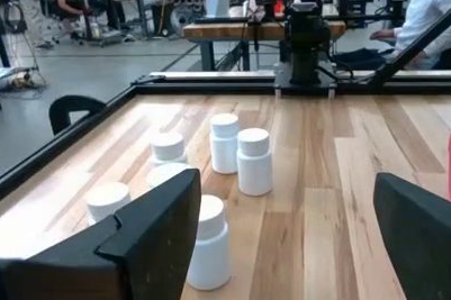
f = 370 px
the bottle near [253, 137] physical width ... 3.9 cm
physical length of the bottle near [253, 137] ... 7.8 cm
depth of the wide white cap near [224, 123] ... 45.6 cm
